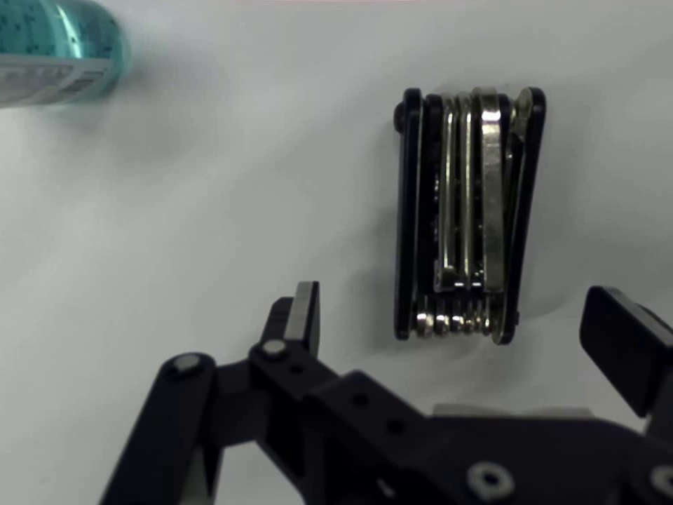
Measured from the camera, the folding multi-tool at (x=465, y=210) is 15 centimetres away.
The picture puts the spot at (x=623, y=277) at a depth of 19 centimetres.
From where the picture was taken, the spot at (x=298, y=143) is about 18 centimetres away.
